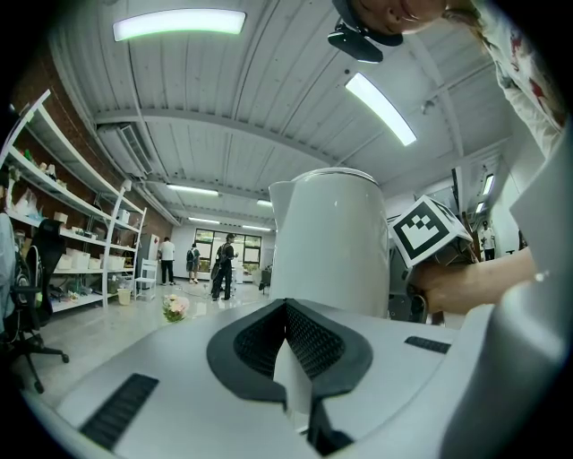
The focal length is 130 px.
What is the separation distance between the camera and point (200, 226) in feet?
17.064

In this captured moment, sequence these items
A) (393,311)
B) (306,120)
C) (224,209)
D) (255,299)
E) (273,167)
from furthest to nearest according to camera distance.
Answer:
1. (224,209)
2. (255,299)
3. (273,167)
4. (306,120)
5. (393,311)

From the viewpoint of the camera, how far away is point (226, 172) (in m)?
2.701

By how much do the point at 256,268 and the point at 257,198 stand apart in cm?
313.8

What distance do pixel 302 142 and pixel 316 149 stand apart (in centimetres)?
27.9

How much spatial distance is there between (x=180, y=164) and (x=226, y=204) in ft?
7.024

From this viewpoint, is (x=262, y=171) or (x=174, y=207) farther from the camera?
(x=174, y=207)

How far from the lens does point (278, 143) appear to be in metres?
1.796

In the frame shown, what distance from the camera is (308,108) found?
4.603ft

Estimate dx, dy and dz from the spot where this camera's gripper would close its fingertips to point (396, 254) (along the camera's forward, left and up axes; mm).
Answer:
(34, -126, 27)

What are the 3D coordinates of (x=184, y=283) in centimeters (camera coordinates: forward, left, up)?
(426.1, 395.6, -193.8)

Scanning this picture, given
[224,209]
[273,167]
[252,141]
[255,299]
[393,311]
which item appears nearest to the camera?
[393,311]

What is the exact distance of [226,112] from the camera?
55.72 inches

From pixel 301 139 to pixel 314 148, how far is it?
0.296m

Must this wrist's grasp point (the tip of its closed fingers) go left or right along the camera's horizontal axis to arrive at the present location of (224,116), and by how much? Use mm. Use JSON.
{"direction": "left", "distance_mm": 922}

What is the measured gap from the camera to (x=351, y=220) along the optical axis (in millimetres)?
118

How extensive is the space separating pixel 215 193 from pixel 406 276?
133.58 inches

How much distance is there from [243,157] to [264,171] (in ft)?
1.781

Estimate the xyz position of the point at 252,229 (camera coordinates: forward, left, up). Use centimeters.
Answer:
(561.6, 152.1, 11.7)

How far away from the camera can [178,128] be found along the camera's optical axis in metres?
1.495

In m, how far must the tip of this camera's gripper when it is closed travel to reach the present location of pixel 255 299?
3.945

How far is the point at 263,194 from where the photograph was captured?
365.0cm

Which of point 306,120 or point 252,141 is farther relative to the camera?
point 252,141

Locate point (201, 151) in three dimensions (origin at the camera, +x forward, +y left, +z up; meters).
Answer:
(2.054, 1.618, 1.519)

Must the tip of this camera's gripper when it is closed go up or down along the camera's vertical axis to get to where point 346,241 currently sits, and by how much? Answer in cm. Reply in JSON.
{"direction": "up", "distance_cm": 4.6}

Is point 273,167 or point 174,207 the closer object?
point 273,167

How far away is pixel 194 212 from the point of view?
4.470 m
